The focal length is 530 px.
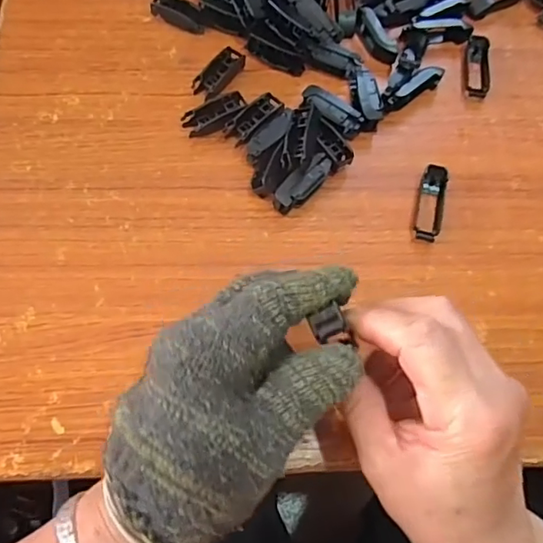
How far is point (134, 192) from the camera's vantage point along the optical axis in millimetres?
359

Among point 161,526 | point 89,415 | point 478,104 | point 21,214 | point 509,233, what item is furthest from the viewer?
point 478,104

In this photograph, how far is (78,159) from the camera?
364 millimetres

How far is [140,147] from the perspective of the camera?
374 millimetres

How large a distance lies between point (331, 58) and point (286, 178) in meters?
0.119

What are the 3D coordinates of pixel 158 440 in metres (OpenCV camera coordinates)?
(-0.049, 0.072, 0.229)

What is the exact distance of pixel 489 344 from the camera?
1.132ft

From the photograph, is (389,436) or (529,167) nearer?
(389,436)

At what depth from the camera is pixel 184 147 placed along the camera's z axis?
1.240 ft

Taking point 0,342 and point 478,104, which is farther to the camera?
point 478,104

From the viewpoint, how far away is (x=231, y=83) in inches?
15.89

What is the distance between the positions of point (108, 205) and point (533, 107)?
1.084 ft

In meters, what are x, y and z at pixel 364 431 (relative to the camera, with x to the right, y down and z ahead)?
(0.044, 0.076, 0.264)

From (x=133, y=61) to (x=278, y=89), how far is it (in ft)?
0.381

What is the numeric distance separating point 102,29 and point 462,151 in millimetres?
298

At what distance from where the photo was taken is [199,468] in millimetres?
225

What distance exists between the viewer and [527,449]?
323 mm

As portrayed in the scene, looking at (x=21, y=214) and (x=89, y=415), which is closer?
(x=89, y=415)

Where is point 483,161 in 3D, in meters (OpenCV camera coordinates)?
(0.154, -0.081, 0.398)

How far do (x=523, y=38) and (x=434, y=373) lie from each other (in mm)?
347

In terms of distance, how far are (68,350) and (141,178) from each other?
0.127 meters

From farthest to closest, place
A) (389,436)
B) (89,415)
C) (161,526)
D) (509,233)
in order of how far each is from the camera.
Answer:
(509,233) → (89,415) → (389,436) → (161,526)

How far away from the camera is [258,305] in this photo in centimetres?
24.4
